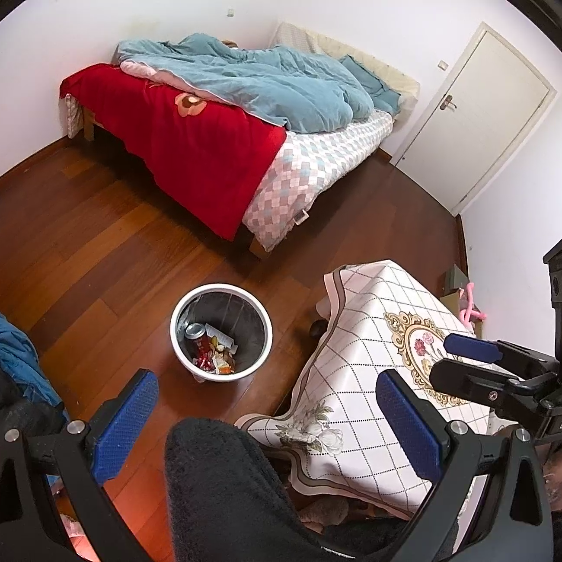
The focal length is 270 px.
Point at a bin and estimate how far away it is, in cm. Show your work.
Location: (259, 318)
Endpoints: (169, 333), (272, 333)
Size in pixels = 272 − 169 = 103 px
True size ≈ 24.6 cm
Distance from the camera = focal length × true size / size in pixels = 270 × 24.6 / 103 = 64.5 cm
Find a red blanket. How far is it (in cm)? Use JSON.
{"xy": [194, 138], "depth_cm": 78.5}
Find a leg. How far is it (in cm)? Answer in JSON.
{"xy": [229, 497], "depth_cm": 27.0}
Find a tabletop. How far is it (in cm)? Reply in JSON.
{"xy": [359, 346], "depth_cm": 51.3}
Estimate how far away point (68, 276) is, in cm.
80.1
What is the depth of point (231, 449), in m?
0.331
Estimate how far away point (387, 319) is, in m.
0.574
